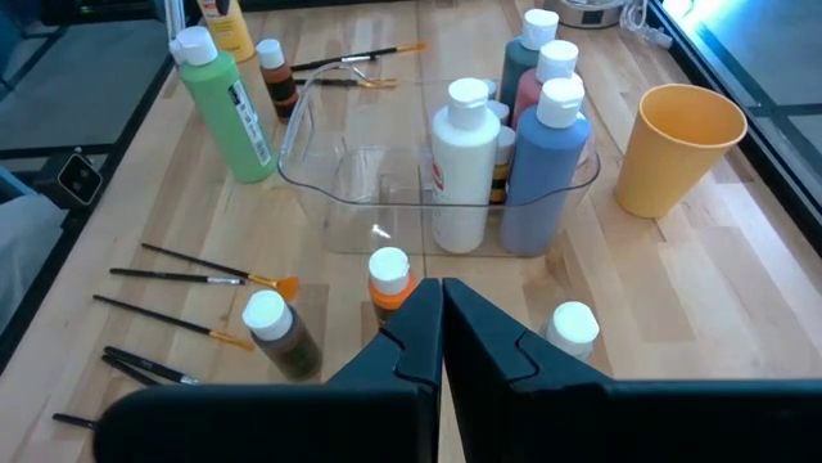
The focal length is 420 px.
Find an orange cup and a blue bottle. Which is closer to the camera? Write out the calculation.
Orange cup: at (691, 122), depth ≈ 37.4 cm
Blue bottle: at (552, 127), depth ≈ 28.0 cm
Depths: 28.0 < 37.4
Closer to the camera: blue bottle
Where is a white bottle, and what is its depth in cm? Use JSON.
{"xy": [466, 122], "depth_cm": 28.0}
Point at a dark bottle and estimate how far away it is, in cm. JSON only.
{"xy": [280, 335], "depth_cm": 26.7}
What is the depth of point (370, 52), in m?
0.612
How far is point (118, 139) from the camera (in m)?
0.525
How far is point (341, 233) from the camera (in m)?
0.388
